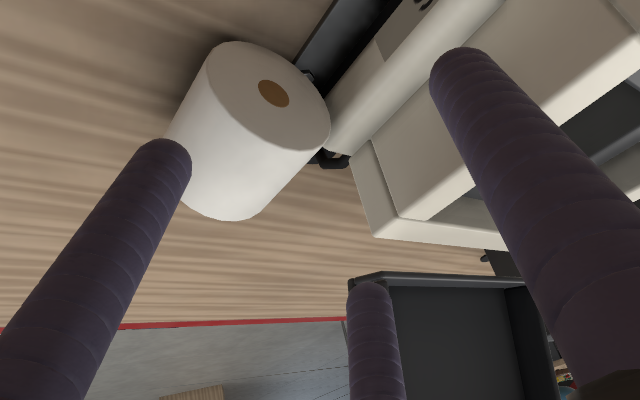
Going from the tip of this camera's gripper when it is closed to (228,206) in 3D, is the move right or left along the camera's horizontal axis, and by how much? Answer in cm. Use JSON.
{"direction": "left", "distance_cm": 4.4}

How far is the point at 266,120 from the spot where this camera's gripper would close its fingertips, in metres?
0.046

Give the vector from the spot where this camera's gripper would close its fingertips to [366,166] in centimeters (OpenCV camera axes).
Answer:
(1.9, -1.0, 6.4)

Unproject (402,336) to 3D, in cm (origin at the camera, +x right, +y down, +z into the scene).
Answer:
(4.1, 6.8, 21.7)

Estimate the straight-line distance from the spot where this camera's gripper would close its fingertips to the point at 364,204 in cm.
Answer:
6.4

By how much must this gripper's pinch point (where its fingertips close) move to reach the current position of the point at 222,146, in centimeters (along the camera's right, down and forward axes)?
(-4.1, -1.5, 2.9)

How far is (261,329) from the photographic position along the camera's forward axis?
12.543 ft

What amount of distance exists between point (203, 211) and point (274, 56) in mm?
78

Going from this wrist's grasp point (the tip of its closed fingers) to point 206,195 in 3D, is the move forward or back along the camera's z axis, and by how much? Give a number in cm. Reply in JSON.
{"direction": "forward", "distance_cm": 4.9}

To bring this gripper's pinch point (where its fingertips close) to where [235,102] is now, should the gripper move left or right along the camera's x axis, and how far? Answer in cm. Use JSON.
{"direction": "left", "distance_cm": 3.5}

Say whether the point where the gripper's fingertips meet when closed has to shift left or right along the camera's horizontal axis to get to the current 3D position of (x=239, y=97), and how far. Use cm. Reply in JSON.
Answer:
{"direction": "left", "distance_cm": 3.4}

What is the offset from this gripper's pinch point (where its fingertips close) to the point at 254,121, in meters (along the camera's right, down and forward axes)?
(-0.028, -0.024, 0.025)

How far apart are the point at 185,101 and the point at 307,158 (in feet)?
0.184

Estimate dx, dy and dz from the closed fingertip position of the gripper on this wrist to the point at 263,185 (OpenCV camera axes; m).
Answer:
(-0.027, -0.001, 0.046)

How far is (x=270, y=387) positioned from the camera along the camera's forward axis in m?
6.569

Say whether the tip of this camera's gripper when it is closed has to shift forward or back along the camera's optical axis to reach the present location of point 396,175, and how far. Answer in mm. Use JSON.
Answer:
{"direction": "forward", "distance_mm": 47}

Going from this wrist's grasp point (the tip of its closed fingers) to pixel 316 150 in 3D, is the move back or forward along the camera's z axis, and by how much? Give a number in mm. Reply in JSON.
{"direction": "forward", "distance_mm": 42}

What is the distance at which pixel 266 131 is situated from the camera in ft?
0.547

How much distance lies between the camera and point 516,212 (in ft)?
0.201

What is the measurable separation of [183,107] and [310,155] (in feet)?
0.185
